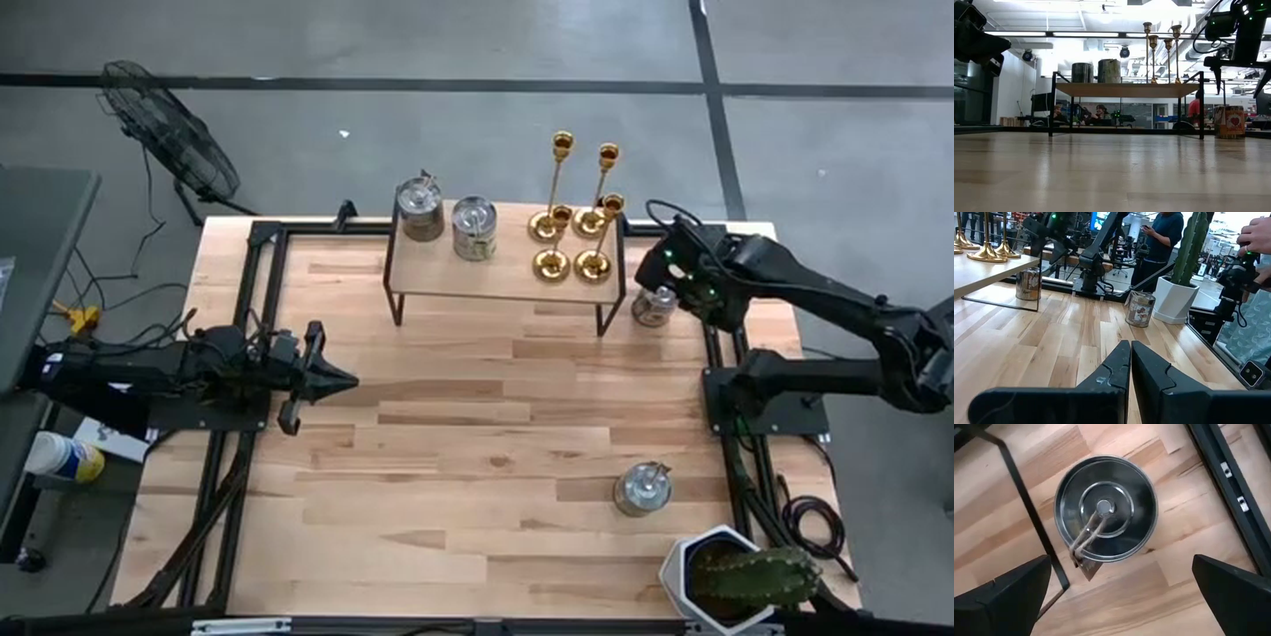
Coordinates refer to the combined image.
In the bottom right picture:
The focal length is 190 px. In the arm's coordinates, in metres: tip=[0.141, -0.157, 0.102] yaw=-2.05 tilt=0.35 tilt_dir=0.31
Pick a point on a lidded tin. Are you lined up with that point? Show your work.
Lidded tin: pixel (1105, 509)
Going straight down, the gripper lands at: (1133, 548)
Gap right in the image ≈ -0.021 m
Gap up in the image ≈ 0.029 m
Image right, in the arm's axes = (cos(yaw), sin(yaw)) = (cos(-2.05), sin(-2.05)) = (-0.461, -0.887)
Image up, in the arm's axes = (-sin(yaw), cos(yaw)) = (0.887, -0.461)
Move = gap right × image right + gap up × image up = -0.021 × (-0.461, -0.887) + 0.029 × (0.887, -0.461) = (0.035, 0.005) m
Target = tip + move = (0.141, -0.157) + (0.035, 0.005) = (0.176, -0.152) m
Distance to move = √(0.035² + 0.005²) = 0.035 m
Lined up (within 0.02 m)? 0.035 ≥ 0.02, so no
